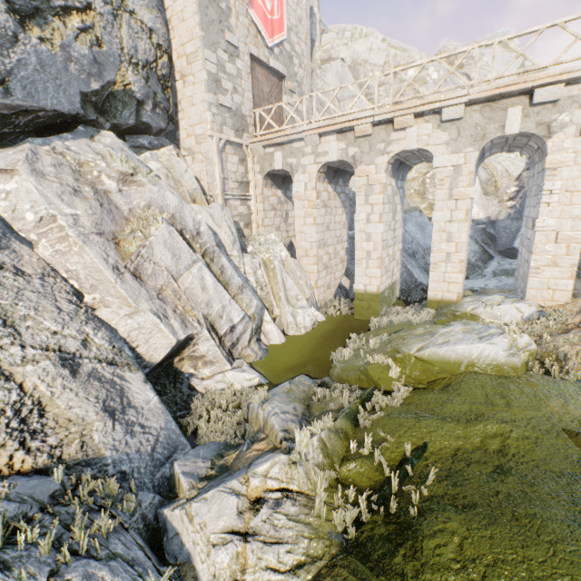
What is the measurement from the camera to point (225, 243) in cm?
1139

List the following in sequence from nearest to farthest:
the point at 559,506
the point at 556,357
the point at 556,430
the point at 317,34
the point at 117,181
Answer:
the point at 559,506 → the point at 556,430 → the point at 556,357 → the point at 117,181 → the point at 317,34

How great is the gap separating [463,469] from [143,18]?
16.4m

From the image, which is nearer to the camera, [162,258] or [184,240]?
[162,258]

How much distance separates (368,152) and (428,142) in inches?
86.0

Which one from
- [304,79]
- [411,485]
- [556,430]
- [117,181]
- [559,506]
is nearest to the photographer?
[559,506]

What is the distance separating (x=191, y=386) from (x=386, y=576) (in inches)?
249

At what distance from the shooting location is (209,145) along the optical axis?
12422 mm

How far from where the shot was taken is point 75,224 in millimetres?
6992

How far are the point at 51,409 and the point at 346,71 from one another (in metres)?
27.6

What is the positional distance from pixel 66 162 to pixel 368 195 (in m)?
9.97

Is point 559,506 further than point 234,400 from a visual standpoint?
No

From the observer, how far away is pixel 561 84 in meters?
8.09

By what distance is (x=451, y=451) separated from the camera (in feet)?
16.3

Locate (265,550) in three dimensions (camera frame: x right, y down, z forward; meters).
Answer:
(-0.33, 3.47, 3.88)

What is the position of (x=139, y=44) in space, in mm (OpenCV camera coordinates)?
(-5520, -8968, 10609)

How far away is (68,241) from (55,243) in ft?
0.94

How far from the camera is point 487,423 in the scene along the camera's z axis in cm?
520

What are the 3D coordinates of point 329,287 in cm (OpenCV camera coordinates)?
(209, -17, 1534)

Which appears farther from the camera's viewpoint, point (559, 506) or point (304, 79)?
point (304, 79)

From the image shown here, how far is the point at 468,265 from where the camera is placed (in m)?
19.2

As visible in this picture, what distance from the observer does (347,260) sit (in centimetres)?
1703

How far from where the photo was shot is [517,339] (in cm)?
707
